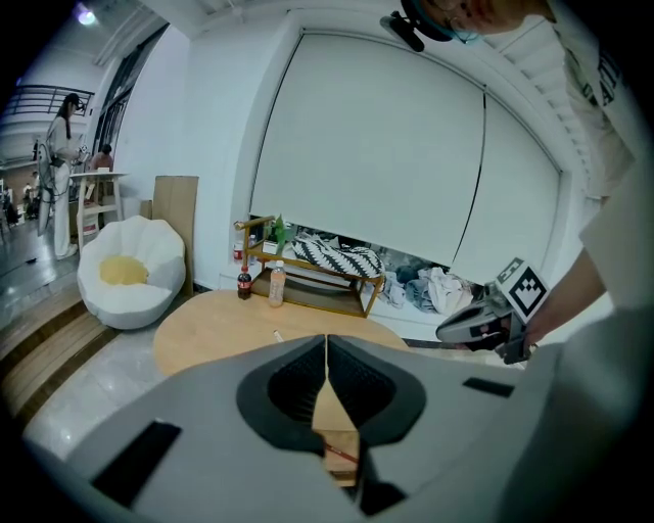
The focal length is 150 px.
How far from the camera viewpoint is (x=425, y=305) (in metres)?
1.08

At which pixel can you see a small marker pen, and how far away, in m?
(277,336), 0.522 m

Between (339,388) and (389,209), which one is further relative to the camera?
(389,209)

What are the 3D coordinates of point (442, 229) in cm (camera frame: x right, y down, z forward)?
(93.6, -26.9, 107.4)

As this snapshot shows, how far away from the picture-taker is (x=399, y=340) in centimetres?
64.9

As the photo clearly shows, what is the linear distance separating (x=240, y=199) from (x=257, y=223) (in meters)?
0.46

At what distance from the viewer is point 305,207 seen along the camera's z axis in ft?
3.62

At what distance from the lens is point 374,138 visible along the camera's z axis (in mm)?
909

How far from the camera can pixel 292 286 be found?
37.92 inches

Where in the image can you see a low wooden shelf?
[318, 277]

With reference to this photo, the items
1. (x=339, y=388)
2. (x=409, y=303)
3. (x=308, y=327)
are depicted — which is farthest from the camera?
(x=409, y=303)

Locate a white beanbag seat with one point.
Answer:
(128,271)

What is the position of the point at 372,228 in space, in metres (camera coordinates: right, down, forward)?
(0.334, -0.255, 1.117)

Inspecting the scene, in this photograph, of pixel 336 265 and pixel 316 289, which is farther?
pixel 316 289

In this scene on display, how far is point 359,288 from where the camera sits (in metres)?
1.09

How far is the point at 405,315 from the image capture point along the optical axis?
109.4cm

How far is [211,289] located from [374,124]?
1.87 m

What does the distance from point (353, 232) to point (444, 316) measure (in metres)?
1.04

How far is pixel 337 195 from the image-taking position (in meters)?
1.06

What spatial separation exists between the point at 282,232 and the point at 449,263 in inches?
53.77
